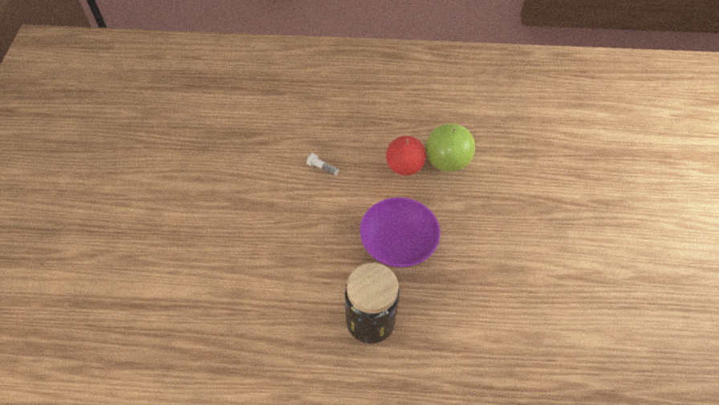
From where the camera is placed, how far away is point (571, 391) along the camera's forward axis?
0.746 meters

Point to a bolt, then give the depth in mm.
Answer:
(321, 165), 922 mm

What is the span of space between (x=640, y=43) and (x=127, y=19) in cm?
213.7

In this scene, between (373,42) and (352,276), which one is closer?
(352,276)

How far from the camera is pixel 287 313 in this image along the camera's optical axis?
31.57 inches

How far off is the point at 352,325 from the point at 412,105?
422 millimetres

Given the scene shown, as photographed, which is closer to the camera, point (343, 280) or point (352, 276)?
point (352, 276)

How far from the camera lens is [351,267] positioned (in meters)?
0.840

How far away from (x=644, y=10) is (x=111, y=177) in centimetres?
226.0

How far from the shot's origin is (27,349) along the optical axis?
77.3cm

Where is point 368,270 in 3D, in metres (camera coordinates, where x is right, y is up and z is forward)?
(0.011, -0.081, 0.714)

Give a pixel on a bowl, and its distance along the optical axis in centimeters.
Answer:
[400,232], 86.7 centimeters

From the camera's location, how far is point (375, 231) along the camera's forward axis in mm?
864

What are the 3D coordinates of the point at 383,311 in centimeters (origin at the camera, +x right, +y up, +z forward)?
(2.9, -12.8, 70.3)

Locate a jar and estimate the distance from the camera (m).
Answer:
(371, 302), 0.692 m

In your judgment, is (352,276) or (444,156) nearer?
(352,276)

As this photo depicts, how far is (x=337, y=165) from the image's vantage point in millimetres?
939

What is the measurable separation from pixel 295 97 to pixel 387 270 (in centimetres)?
42.4

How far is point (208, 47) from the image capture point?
1084mm

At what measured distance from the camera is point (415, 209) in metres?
0.871
